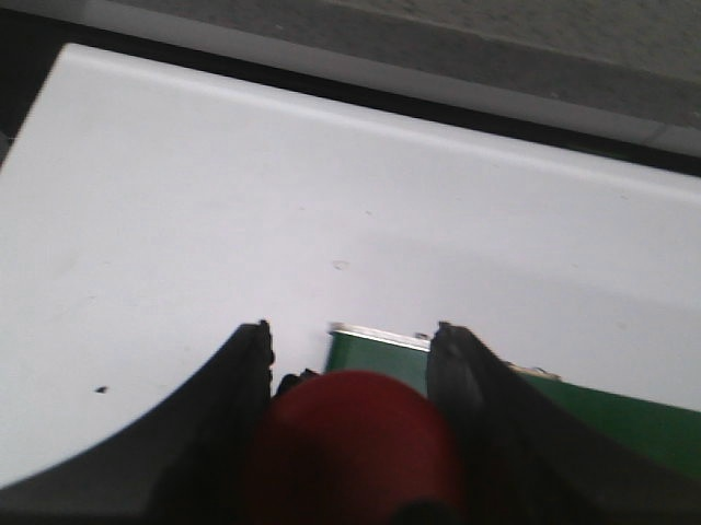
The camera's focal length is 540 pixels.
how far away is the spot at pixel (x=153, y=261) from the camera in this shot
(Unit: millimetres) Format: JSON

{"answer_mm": 334}

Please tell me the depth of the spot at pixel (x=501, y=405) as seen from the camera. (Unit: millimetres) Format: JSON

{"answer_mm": 86}

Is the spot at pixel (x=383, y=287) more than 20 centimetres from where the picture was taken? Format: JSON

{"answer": true}

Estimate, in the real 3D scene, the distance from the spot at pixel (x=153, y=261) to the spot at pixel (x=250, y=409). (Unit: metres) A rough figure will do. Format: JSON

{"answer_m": 0.25}

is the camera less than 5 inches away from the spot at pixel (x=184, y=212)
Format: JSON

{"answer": false}

